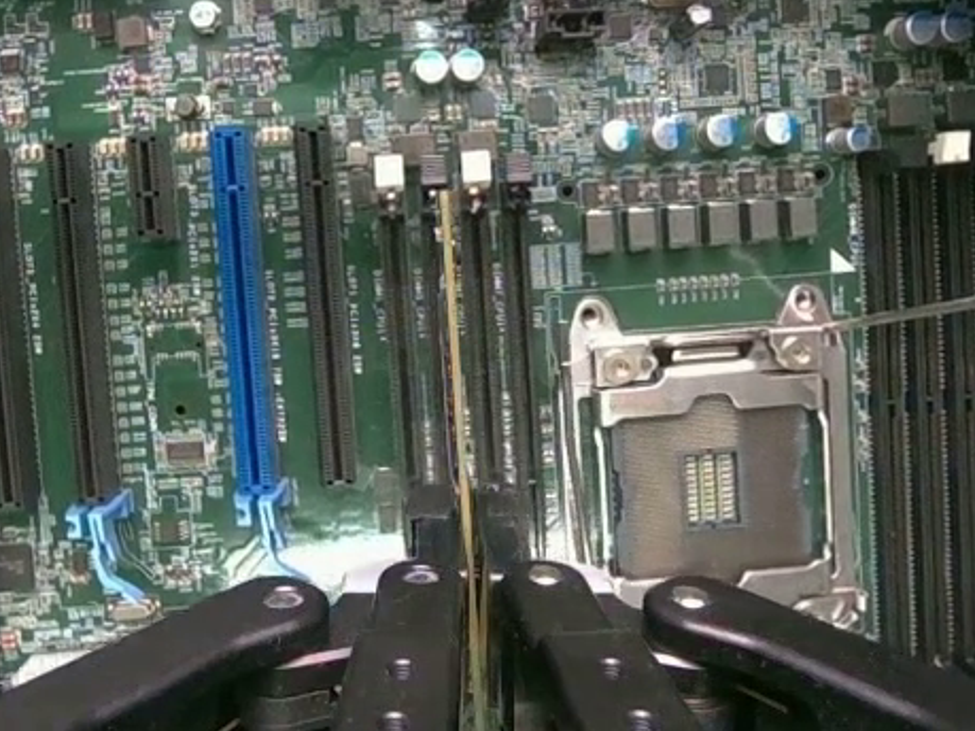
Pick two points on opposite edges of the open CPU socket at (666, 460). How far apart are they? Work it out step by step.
Actual span ≈ 7.8 cm
Opposite edges: (560, 464), (853, 454)
Apparent span = sqrt((853 - 560)^2 + (464 - 454)^2) = 293 px
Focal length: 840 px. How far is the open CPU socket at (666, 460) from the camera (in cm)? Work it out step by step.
Distance from the camera = focal length * actual span / apparent span = 840 * 7.8 / 293 = 22.4 cm
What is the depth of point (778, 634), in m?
0.092
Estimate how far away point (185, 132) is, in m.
0.211
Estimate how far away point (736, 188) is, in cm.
21.5
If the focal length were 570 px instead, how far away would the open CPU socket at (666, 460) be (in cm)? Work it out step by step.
Distance from the camera = focal length * actual span / apparent span = 570 * 7.8 / 293 = 15.2 cm
